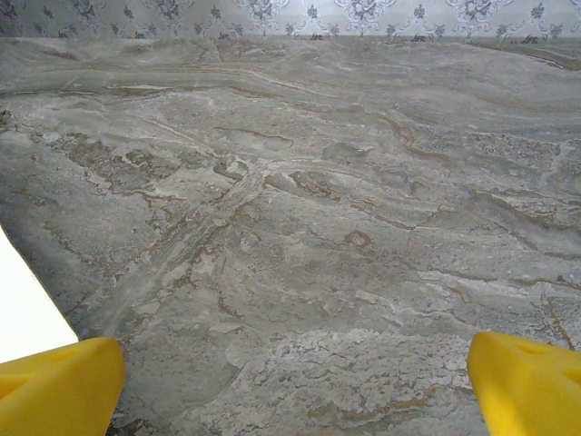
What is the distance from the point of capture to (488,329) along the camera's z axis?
0.16 m

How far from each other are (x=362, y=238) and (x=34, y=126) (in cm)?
29.9

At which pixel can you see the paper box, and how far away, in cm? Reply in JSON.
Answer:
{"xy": [23, 313], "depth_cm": 17.7}

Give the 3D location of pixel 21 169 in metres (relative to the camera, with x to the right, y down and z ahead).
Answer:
(-0.206, -0.037, 0.268)

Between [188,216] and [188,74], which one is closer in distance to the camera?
[188,216]

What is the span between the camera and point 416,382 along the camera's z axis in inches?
5.92

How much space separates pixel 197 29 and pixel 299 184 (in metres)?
0.32

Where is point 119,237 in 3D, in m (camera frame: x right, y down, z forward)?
(-0.105, 0.012, 0.216)

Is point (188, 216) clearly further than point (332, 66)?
No

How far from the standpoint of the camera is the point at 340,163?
24.6 centimetres

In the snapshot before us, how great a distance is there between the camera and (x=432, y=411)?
0.14 m

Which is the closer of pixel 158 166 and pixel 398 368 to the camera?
pixel 398 368

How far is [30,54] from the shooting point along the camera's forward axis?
407 millimetres

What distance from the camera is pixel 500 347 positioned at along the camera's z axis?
0.266 ft

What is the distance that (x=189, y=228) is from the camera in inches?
8.53

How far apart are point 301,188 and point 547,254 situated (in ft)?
0.47

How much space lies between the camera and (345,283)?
184 millimetres

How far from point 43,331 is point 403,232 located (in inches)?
7.55
